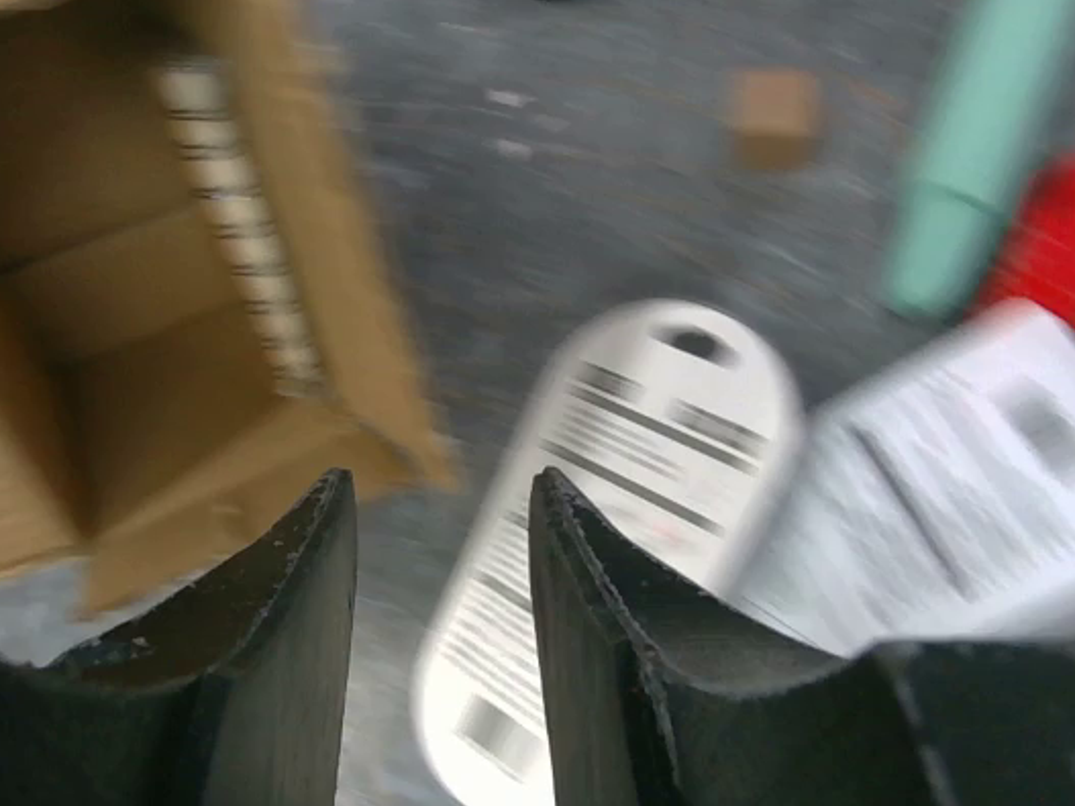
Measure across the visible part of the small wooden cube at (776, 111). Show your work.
Physical span: about 3.4 cm
Opposite edges: (776, 70), (776, 170)
Span in pixels = 170 - 70 = 100 px
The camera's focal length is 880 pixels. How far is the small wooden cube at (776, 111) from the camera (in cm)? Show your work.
Distance = focal length * physical span / span in pixels = 880 * 3.4 / 100 = 29.9 cm
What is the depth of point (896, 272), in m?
0.280
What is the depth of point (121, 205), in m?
0.310
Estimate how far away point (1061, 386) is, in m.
0.247
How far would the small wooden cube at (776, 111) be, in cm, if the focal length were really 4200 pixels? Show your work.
Distance = focal length * physical span / span in pixels = 4200 * 3.4 / 100 = 142.8 cm
